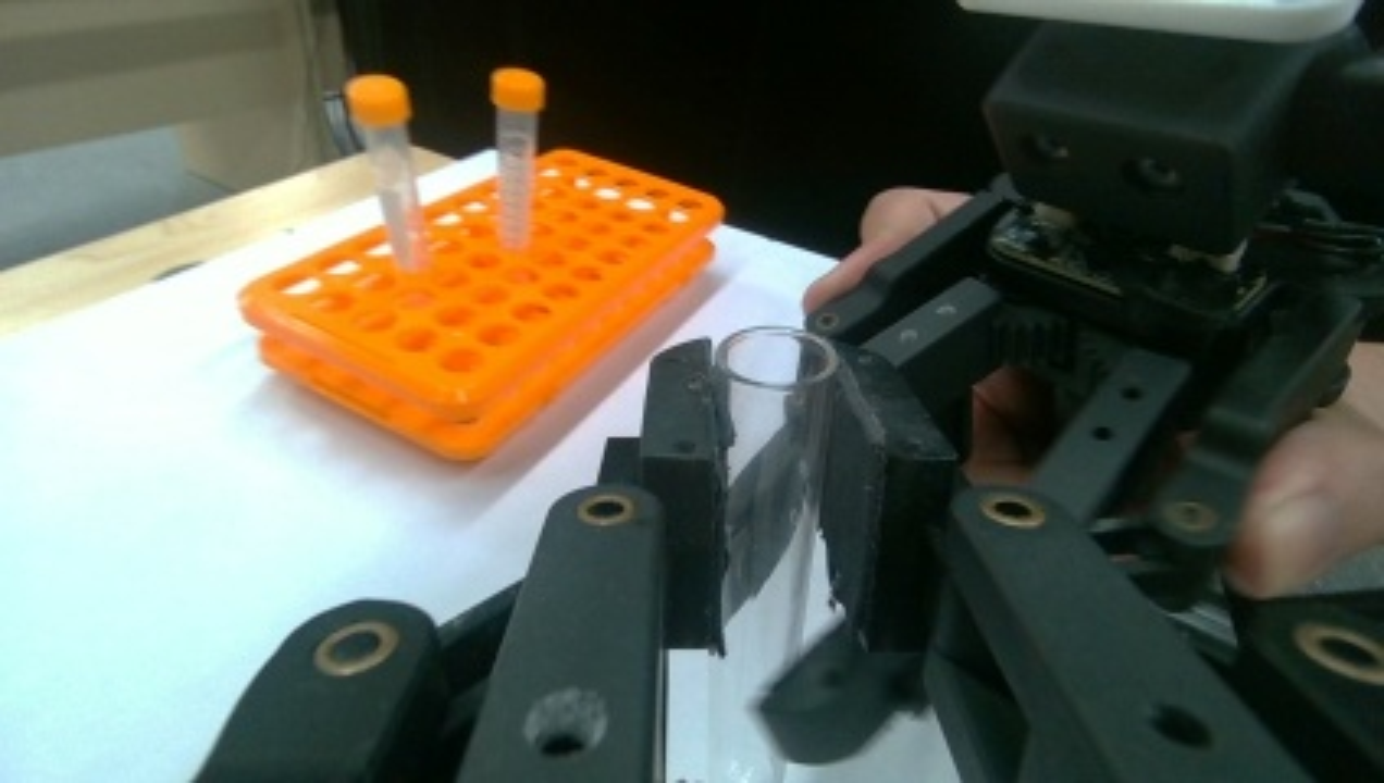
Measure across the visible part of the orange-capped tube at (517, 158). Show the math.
Physical size ≈ 8.2 cm
Edge pixels: (517, 70), (517, 249)
Size in the image = 249 − 70 = 179 px
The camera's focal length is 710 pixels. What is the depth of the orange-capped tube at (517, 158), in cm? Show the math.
Depth = focal length × physical size ÷ size in the image = 710 × 8.2 ÷ 179 = 32.5 cm
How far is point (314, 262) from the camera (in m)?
0.316
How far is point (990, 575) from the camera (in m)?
0.061
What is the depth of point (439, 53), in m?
1.304
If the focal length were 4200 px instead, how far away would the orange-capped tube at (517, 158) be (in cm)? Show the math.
Depth = focal length × physical size ÷ size in the image = 4200 × 8.2 ÷ 179 = 192.4 cm
